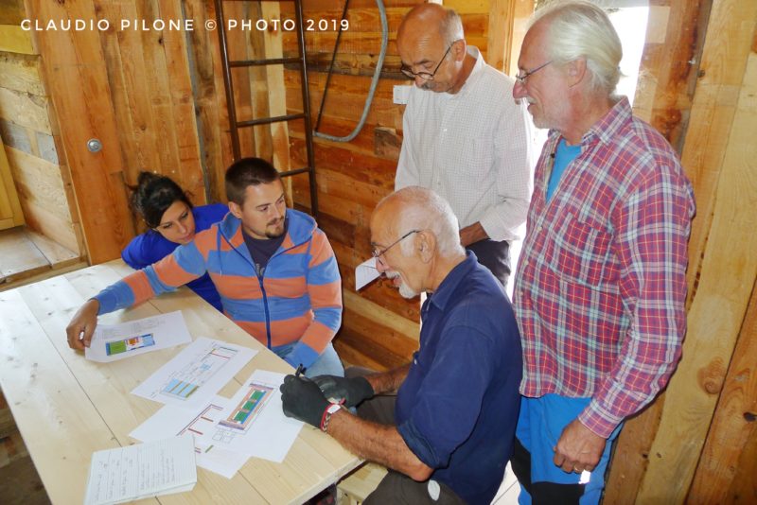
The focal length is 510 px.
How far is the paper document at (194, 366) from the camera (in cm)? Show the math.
Endpoints: (132, 393), (256, 351)
True size ≈ 40.7 cm
Apparent size = √((256 - 132)² + (393 - 351)²) = 131 px
Distance from the camera = focal length · true size / apparent size = 510 · 40.7 / 131 = 158.5 cm
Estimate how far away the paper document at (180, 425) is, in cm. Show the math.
Endpoints: (148, 418), (247, 461)
True size ≈ 28.5 cm
Apparent size = √((247 - 148)² + (461 - 418)²) = 108 px
Distance from the camera = focal length · true size / apparent size = 510 · 28.5 / 108 = 134.6 cm
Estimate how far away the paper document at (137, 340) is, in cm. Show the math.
Endpoints: (84, 350), (189, 333)
True size ≈ 37.5 cm
Apparent size = √((189 - 84)² + (350 - 333)²) = 106 px
Distance from the camera = focal length · true size / apparent size = 510 · 37.5 / 106 = 180.4 cm
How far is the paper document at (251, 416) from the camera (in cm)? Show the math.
Endpoints: (284, 374), (227, 451)
True size ≈ 25.3 cm
Apparent size = √((284 - 227)² + (451 - 374)²) = 96 px
Distance from the camera = focal length · true size / apparent size = 510 · 25.3 / 96 = 134.4 cm
